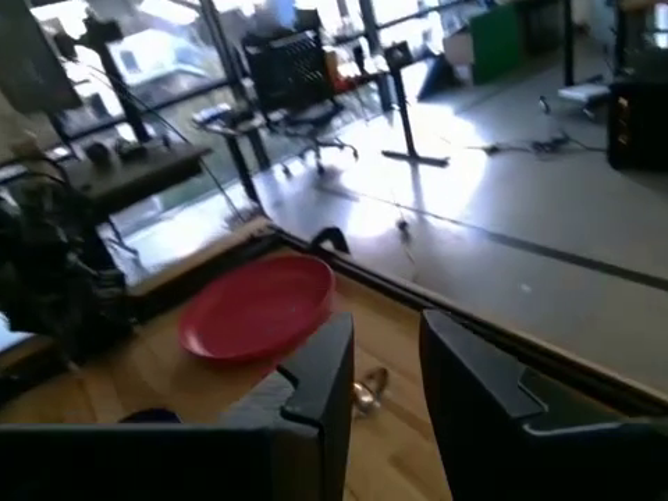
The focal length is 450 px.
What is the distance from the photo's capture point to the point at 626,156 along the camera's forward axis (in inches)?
101.85

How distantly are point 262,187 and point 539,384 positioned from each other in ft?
13.37

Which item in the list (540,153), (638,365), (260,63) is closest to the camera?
(638,365)

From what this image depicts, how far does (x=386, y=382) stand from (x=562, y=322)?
55.84 inches

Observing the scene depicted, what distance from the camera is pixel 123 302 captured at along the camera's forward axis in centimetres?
80.1

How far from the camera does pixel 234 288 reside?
0.78 m

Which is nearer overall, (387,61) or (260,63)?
(260,63)

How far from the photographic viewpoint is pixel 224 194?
343.8 cm

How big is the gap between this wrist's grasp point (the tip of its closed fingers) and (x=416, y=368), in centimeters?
45.3

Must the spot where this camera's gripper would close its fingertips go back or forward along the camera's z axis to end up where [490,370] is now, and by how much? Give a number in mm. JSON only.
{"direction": "back", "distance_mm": 36}

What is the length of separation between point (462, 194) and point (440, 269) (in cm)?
85.3

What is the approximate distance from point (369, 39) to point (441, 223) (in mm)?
1625

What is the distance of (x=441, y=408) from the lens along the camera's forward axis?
0.09 meters

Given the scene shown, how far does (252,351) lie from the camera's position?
60.7 centimetres

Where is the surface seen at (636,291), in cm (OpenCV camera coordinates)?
(118.4, 16.1, 171.6)

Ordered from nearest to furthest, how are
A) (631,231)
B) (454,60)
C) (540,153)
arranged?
(631,231)
(540,153)
(454,60)

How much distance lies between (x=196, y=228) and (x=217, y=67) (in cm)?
132.6

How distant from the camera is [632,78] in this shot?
2427 millimetres

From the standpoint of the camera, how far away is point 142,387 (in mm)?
645

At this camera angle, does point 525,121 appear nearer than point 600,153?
No

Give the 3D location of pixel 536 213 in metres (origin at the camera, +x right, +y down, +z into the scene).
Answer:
(1.100, -0.200, 2.412)

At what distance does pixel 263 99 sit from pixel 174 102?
4.764 feet

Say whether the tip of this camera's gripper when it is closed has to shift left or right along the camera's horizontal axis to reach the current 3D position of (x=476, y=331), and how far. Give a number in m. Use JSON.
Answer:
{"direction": "right", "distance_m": 0.162}

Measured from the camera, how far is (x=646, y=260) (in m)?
1.85

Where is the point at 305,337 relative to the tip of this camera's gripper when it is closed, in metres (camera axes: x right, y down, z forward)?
(-0.054, 0.104, 0.528)

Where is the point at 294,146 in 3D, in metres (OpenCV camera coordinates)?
(-0.363, -0.954, 4.176)

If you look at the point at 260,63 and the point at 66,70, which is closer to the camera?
the point at 66,70
